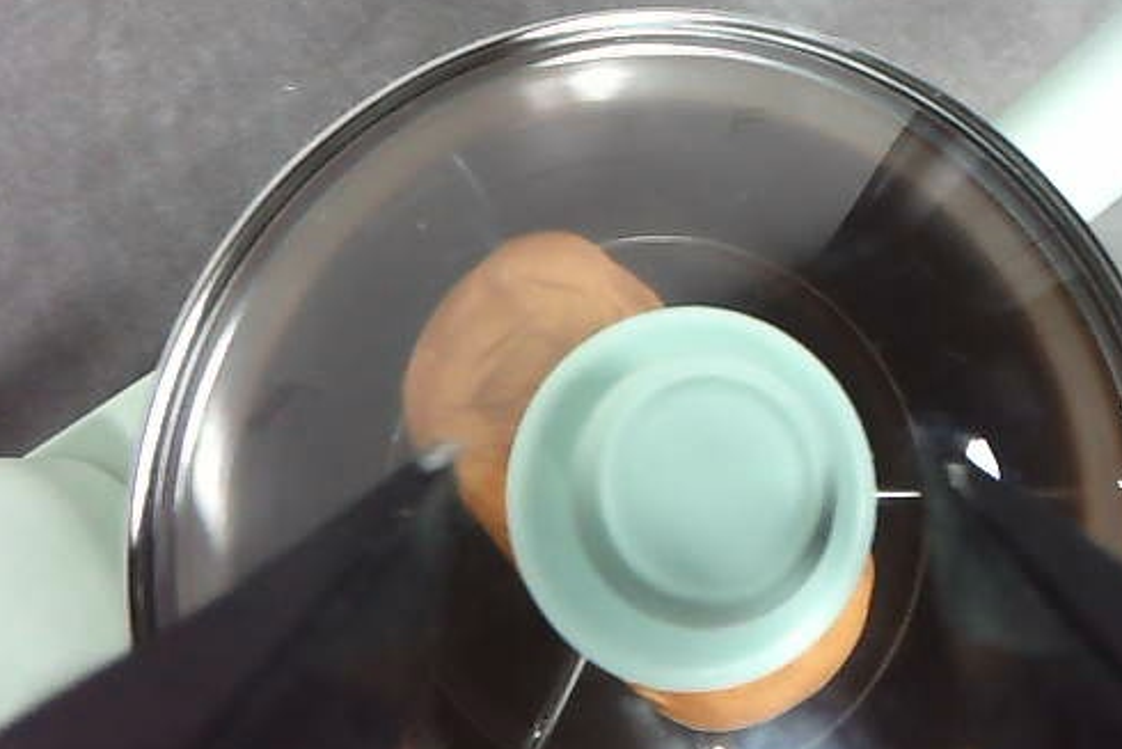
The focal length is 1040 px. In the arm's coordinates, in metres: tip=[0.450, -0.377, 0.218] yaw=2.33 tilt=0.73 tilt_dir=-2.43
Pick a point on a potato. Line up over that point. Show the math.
Potato: at (514, 365)
Spot straight below the gripper: (698, 475)
Error right in the picture ≈ -0.027 m
Error up in the picture ≈ 0.022 m
Picture right, in the arm's axes = (cos(yaw), sin(yaw)) = (cos(2.33), sin(2.33)) = (-0.688, 0.725)
Picture up, in the arm's axes = (-sin(yaw), cos(yaw)) = (-0.725, -0.688)
Move = error right × picture right + error up × picture up = -0.027 × (-0.688, 0.725) + 0.022 × (-0.725, -0.688) = (0.003, -0.035) m
New position = tip + move = (0.450, -0.377) + (0.003, -0.035) = (0.453, -0.412) m
Length of the move = √(0.003² + (-0.035)²) = 0.035 m
Lined up to begin with (within 0.02 m)? 0.035 ≥ 0.02, so no
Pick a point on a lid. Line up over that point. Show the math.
Lid: at (662, 406)
Spot straight below the gripper: (698, 475)
Error right in the picture ≈ -0.004 m
Error up in the picture ≈ 0.006 m
Picture right, in the arm's axes = (cos(yaw), sin(yaw)) = (cos(2.33), sin(2.33)) = (-0.688, 0.725)
Picture up, in the arm's axes = (-sin(yaw), cos(yaw)) = (-0.725, -0.688)
Move = error right × picture right + error up × picture up = -0.004 × (-0.688, 0.725) + 0.006 × (-0.725, -0.688) = (-0.002, -0.007) m
New position = tip + move = (0.450, -0.377) + (-0.002, -0.007) = (0.448, -0.384) m
Length of the move = √((-0.002)² + (-0.007)²) = 0.007 m
Lined up to begin with (within 0.02 m)? 0.007 < 0.02, so yes
